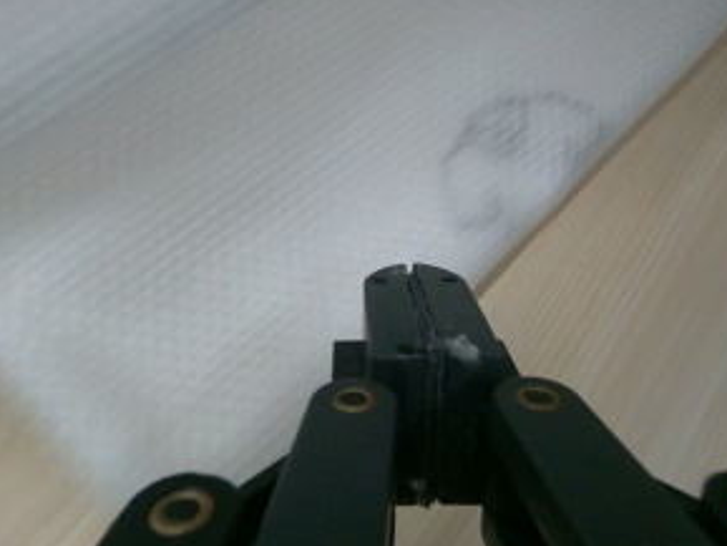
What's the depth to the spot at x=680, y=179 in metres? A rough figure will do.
0.18
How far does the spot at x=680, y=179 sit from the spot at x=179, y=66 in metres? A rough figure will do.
0.18
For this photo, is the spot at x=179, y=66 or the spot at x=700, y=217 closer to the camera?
spot at x=700, y=217
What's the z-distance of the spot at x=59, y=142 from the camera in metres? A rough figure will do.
0.19
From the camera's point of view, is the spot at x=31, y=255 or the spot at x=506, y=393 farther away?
spot at x=31, y=255
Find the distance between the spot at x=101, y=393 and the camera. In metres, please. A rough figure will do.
0.16
